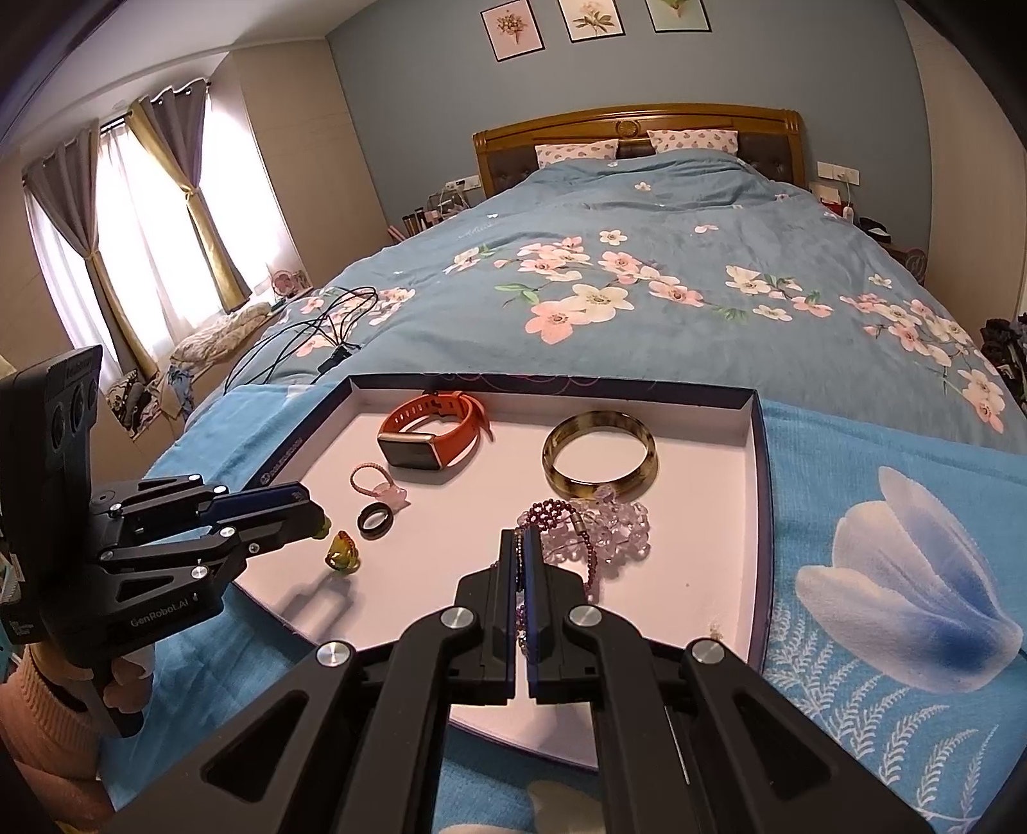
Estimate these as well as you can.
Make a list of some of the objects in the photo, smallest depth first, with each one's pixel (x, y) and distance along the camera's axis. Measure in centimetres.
- white shallow box lid: [706, 571]; 15.2 cm
- pink hair tie: [395, 496]; 22.1 cm
- brown patterned bangle: [573, 427]; 23.1 cm
- orange smart watch: [400, 448]; 23.3 cm
- pink patterned pillow: [723, 140]; 119.4 cm
- pink patterned pillow: [547, 154]; 163.5 cm

